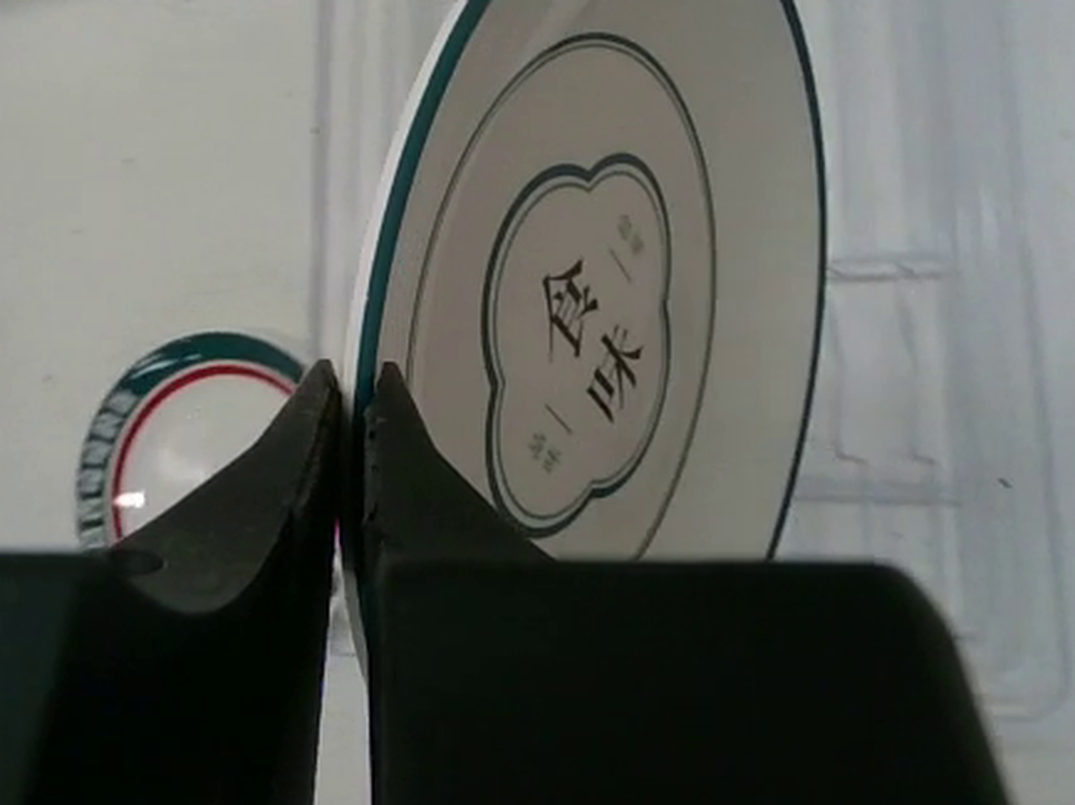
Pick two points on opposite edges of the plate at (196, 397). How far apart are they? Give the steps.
True size ≈ 16.2 cm
Opposite edges: (77, 490), (274, 343)
Apparent size = √((274 - 77)² + (490 - 343)²) = 246 px
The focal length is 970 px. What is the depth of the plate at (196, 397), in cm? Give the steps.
Distance from the camera = focal length × true size / apparent size = 970 × 16.2 / 246 = 63.9 cm
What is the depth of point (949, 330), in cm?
47.3
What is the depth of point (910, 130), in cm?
49.5
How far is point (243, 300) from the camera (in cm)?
62.4
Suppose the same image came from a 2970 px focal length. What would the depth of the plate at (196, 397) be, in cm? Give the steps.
Distance from the camera = focal length × true size / apparent size = 2970 × 16.2 / 246 = 195.6 cm
